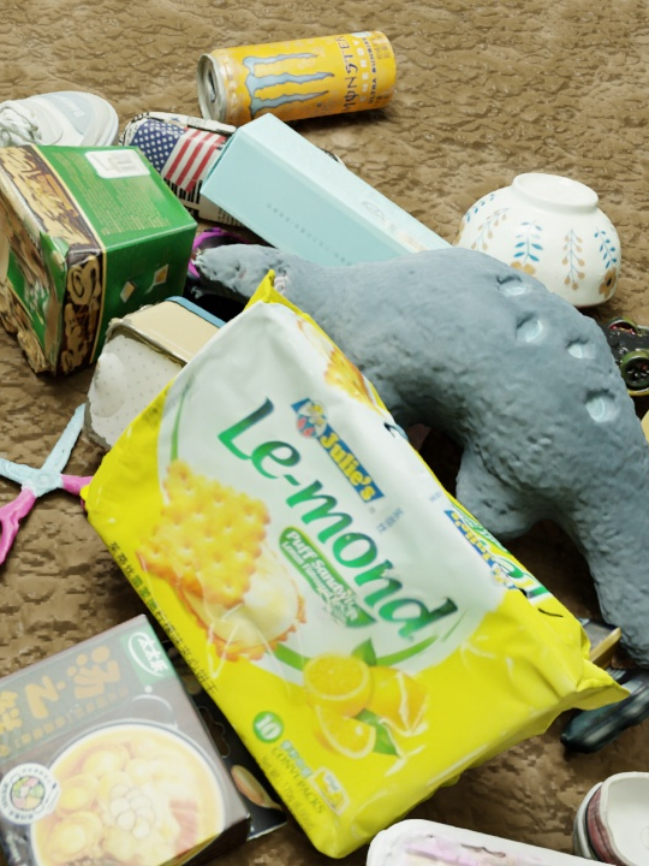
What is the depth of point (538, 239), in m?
0.710
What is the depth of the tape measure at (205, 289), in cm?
72.2
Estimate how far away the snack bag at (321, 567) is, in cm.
51.9
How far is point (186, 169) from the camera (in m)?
0.739
